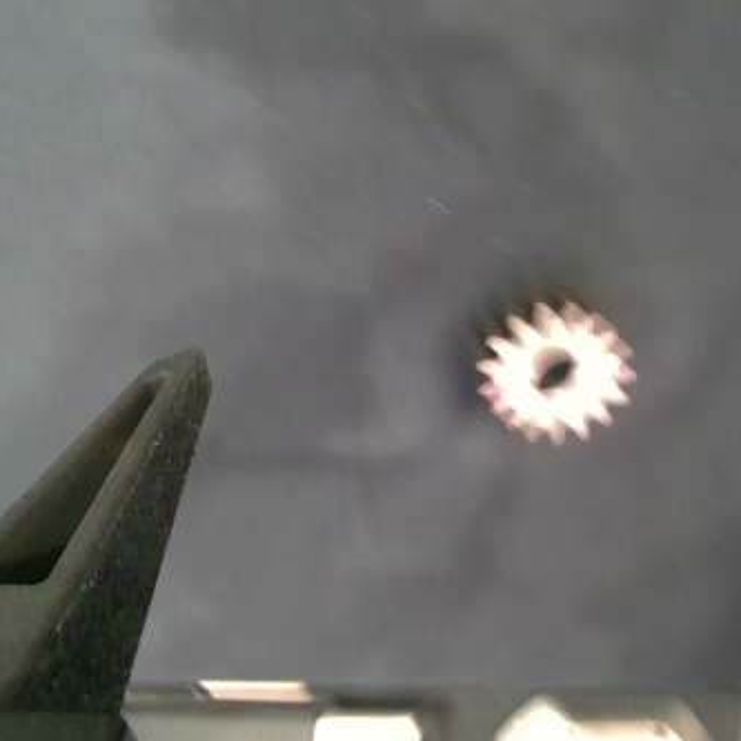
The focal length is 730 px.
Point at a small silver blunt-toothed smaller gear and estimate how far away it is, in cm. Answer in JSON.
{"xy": [559, 374], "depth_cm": 21.7}
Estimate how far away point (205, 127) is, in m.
0.187
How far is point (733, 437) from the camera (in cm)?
26.4
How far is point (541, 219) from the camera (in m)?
0.211
